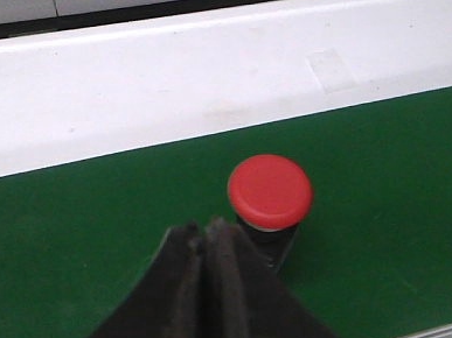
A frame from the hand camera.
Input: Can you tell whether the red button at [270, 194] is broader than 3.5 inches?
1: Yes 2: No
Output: 2: No
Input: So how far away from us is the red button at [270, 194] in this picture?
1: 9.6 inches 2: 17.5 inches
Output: 1: 9.6 inches
